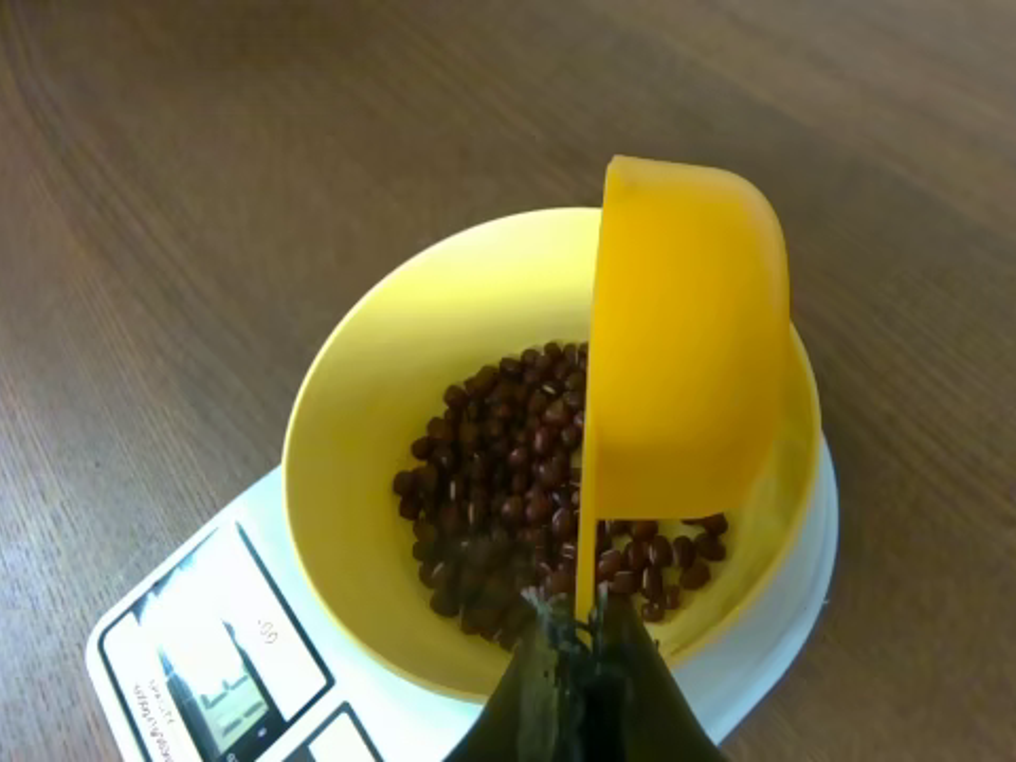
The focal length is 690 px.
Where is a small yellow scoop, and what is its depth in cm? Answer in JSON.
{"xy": [691, 318], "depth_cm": 9.7}
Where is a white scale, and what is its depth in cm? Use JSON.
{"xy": [233, 680], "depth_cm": 19.7}
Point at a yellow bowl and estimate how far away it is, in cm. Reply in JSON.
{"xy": [487, 297], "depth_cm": 19.3}
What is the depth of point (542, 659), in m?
0.074
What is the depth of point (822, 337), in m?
0.252
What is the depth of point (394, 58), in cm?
37.4
